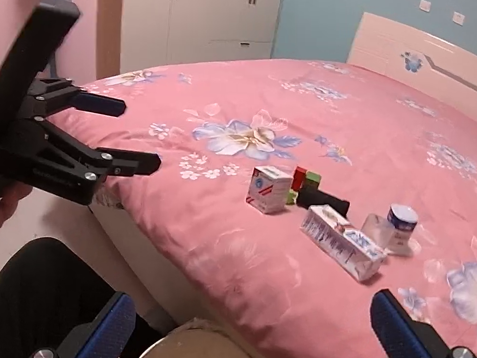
Left or right: which direction should I push the box near (333, 234) to close its gap with the photo's centre line?
=> left
Is a small rightward camera yaw a good way to centre the small white bottle near (392, 232)?
=> yes
